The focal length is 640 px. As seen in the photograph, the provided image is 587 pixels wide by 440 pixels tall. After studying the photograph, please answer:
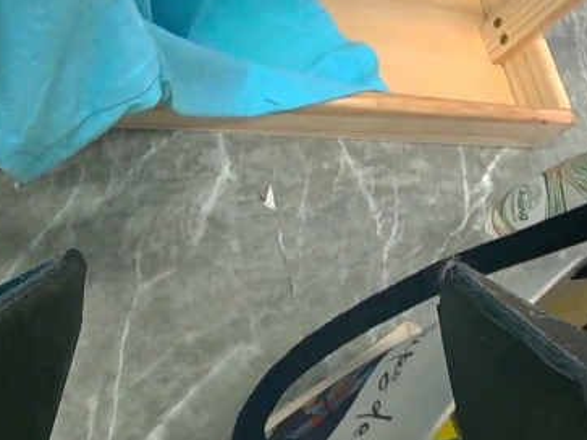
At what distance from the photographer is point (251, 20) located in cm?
51.9

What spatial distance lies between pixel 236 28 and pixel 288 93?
98mm

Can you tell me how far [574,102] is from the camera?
28.23 inches

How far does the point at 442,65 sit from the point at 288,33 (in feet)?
0.573

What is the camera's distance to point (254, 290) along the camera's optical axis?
450mm

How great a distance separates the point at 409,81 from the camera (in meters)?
0.595

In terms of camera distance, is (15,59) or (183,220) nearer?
(15,59)

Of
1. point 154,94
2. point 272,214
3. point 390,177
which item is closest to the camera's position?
point 154,94

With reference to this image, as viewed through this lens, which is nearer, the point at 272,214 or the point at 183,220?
the point at 183,220

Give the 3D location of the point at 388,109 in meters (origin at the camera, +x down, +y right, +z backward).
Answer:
(-0.089, 0.076, -0.504)

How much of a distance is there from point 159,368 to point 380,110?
258mm

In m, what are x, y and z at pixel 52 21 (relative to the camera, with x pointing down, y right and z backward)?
(-0.060, -0.073, -0.189)

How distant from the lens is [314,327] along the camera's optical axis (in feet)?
1.510

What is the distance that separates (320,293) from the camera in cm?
47.4

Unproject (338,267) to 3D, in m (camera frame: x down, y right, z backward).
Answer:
(0.036, 0.035, -0.490)

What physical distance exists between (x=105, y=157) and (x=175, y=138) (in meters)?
0.055

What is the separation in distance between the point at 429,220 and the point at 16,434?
46.7 cm

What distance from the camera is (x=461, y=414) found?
0.427 ft

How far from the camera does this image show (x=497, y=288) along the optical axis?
0.124m

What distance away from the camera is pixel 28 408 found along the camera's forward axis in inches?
4.68

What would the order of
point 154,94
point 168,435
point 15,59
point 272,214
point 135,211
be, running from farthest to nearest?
1. point 272,214
2. point 135,211
3. point 168,435
4. point 154,94
5. point 15,59

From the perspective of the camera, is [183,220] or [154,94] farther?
[183,220]

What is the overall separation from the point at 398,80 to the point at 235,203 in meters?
0.220
